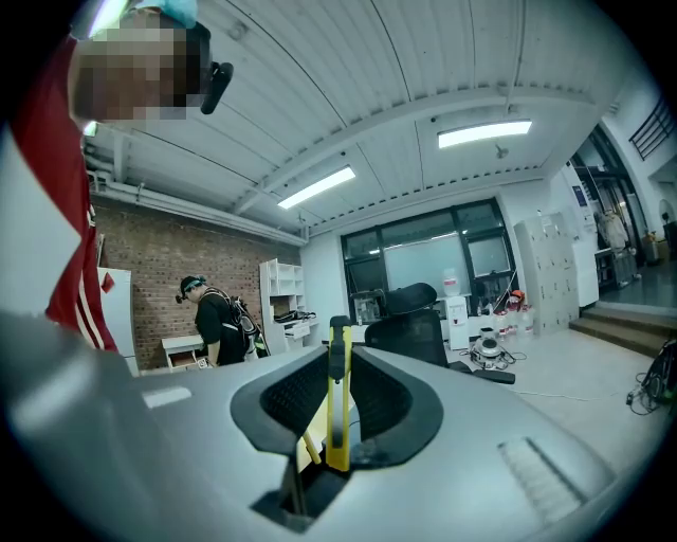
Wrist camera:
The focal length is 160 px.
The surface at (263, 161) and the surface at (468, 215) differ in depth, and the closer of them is the surface at (263, 161).
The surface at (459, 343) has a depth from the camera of 2.04 m.
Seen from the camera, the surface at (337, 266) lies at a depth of 3.54 m.
